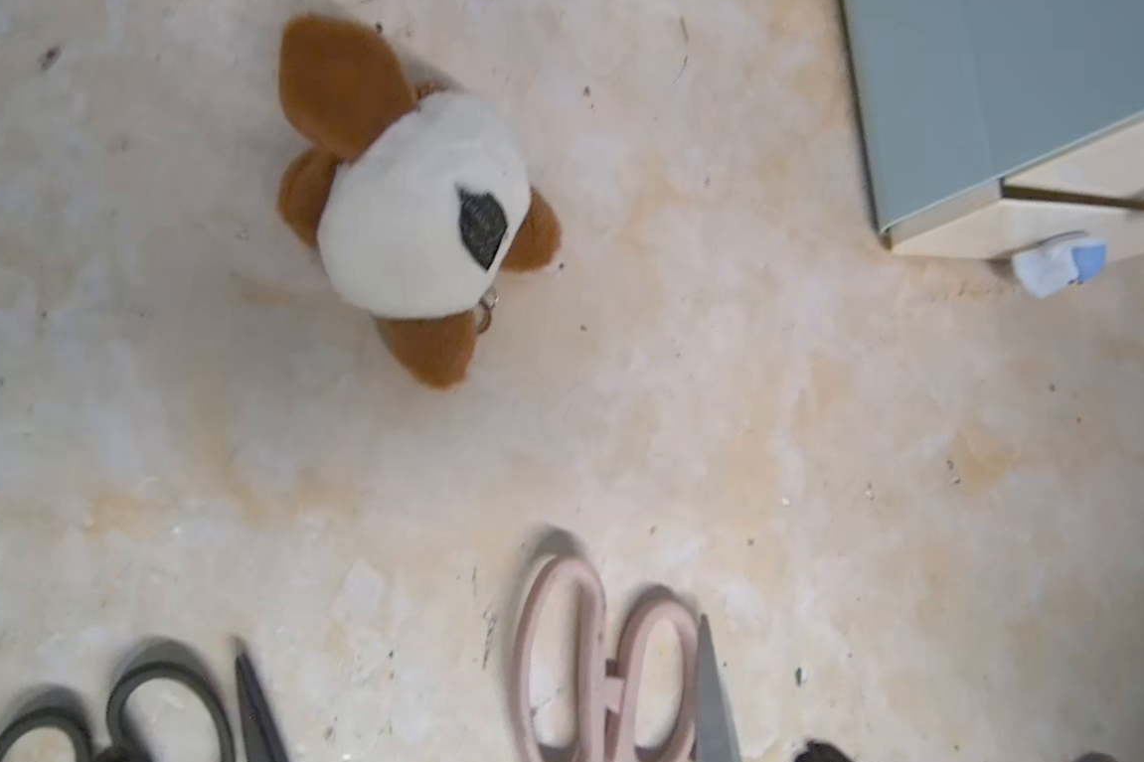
1. Let's figure out how wide the plush dog at pixel <415, 207> is. Report lengths in cm. Answer in JSON.
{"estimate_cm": 8.9}
2. What depth would a depth sensor at the camera report for the plush dog at pixel <415, 207> (cm)? Answer in JSON.
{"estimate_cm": 18.9}
